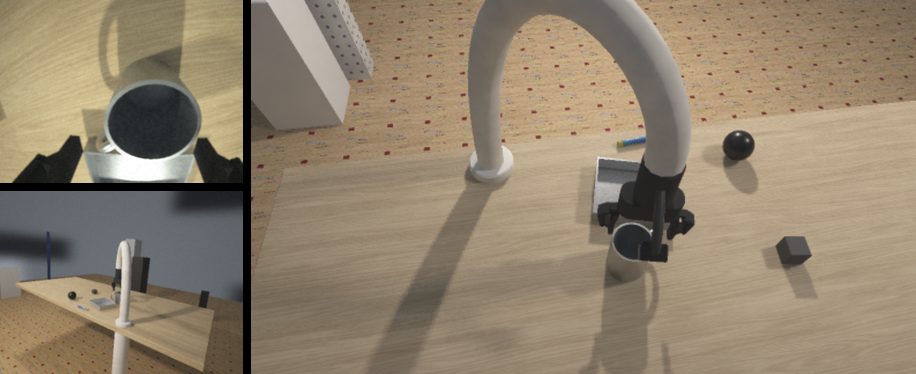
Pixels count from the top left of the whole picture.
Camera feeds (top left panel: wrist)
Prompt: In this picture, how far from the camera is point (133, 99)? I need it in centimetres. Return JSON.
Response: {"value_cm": 18.9}

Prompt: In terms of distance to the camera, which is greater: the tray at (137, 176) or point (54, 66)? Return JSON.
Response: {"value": "tray at (137, 176)"}

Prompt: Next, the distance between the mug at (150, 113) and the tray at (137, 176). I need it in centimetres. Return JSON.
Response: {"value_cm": 13.4}

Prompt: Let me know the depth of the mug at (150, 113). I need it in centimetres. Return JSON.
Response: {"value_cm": 18.9}

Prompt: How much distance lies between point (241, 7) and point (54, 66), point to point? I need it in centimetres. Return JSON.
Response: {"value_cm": 25.2}

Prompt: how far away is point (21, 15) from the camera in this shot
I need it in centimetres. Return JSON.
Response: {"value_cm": 16.9}

